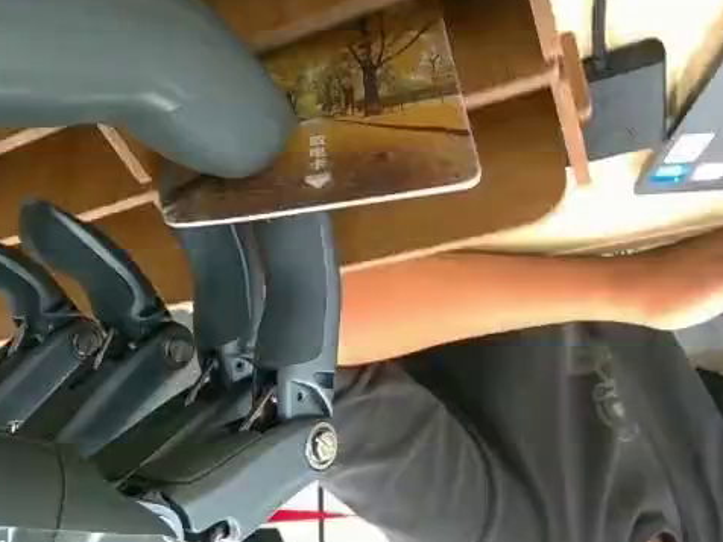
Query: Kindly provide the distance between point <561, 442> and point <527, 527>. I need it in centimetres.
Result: 8 centimetres.
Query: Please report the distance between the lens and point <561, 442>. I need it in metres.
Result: 0.54 metres.
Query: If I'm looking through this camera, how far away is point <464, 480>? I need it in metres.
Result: 0.48 metres.
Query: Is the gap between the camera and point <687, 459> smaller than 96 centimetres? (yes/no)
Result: Yes.
